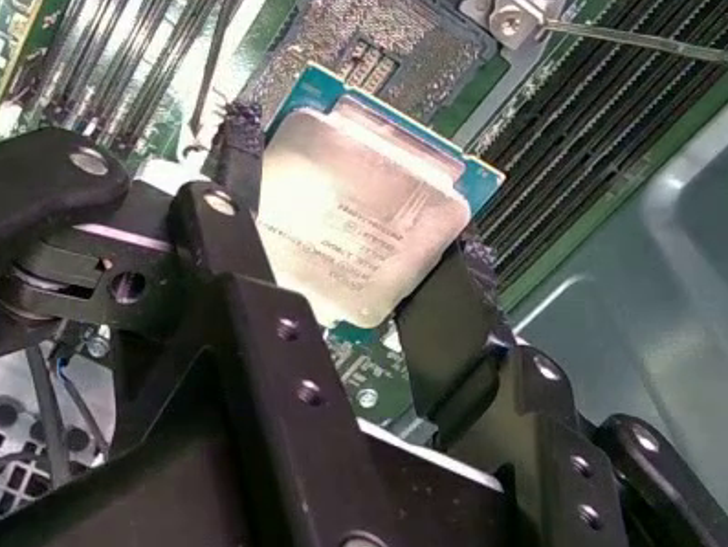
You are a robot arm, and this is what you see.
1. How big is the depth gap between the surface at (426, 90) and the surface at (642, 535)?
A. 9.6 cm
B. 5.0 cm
A
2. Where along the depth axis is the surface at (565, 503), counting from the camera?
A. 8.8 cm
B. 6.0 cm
A
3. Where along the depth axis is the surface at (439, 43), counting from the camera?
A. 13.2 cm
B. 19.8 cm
B
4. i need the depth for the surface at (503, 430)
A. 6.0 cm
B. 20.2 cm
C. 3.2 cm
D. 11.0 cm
D
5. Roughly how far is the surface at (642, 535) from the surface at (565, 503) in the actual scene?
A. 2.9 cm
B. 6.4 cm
A
